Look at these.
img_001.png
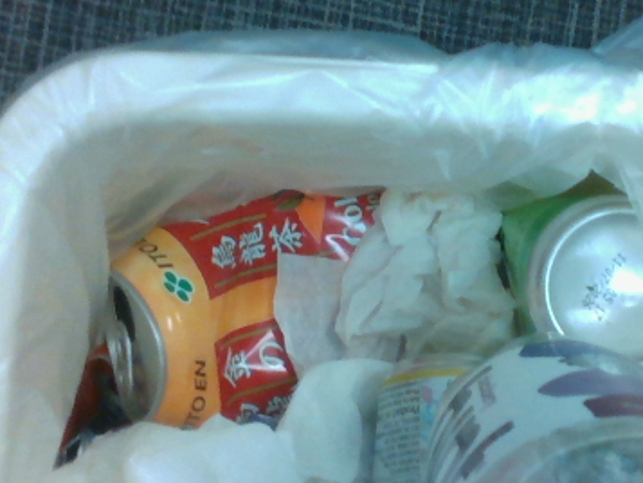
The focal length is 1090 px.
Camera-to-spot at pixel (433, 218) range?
about 38.5 cm
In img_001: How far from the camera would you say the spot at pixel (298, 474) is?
about 32.0 cm
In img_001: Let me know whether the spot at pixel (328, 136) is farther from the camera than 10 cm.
yes
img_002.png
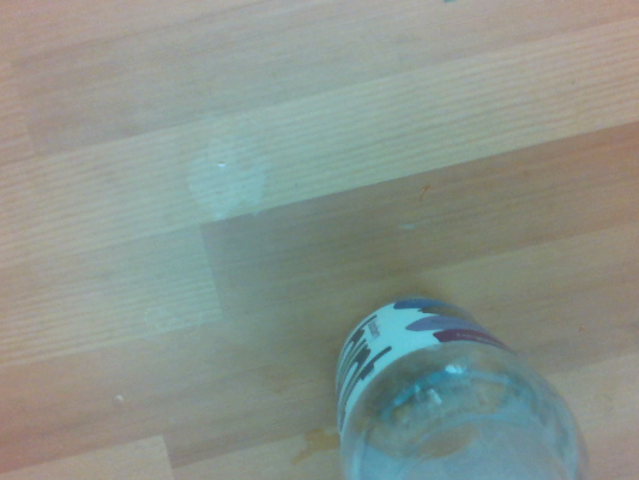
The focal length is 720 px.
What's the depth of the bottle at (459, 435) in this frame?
about 17.9 cm
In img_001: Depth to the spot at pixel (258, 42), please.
about 27.6 cm
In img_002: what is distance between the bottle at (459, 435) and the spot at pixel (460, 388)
about 1.8 cm
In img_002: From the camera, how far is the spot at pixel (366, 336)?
about 26.8 cm
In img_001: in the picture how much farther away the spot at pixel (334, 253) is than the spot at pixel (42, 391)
about 10.7 cm
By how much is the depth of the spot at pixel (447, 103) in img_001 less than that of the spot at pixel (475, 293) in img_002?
4.2 cm
